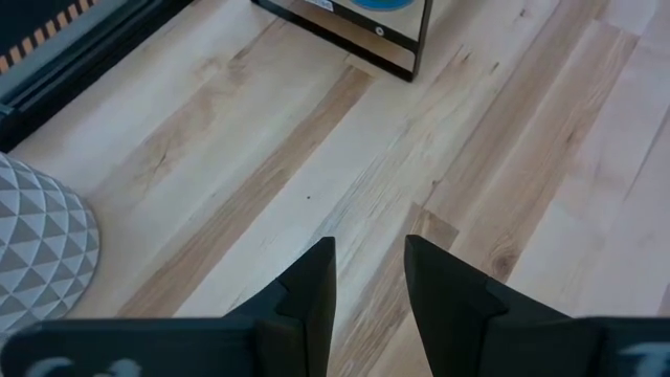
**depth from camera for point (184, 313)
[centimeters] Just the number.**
24.0

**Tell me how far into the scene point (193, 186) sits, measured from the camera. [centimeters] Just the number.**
28.0

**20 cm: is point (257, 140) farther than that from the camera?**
yes

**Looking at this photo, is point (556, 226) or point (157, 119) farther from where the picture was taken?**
point (157, 119)

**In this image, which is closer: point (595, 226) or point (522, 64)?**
point (595, 226)

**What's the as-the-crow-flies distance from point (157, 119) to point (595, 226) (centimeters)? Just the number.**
37.2

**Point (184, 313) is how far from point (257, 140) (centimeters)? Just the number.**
14.7

